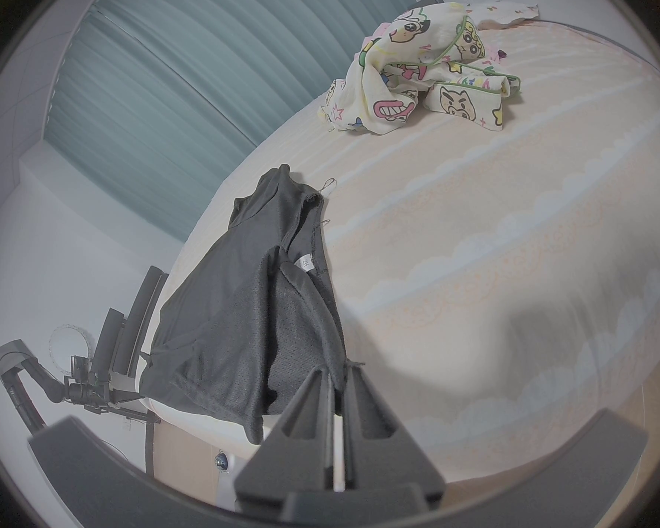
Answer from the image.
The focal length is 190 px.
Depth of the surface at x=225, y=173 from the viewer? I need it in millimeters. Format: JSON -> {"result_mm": 1569}
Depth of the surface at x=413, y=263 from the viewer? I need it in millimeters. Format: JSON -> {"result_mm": 111}
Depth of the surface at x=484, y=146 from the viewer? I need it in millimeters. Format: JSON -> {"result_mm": 116}
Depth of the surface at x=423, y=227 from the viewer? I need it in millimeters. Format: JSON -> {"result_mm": 119}
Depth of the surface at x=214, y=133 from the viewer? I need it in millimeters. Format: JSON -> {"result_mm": 1277}
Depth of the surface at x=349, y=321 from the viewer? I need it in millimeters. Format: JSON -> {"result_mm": 116}
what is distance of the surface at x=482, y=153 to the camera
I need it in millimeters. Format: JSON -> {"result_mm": 115}
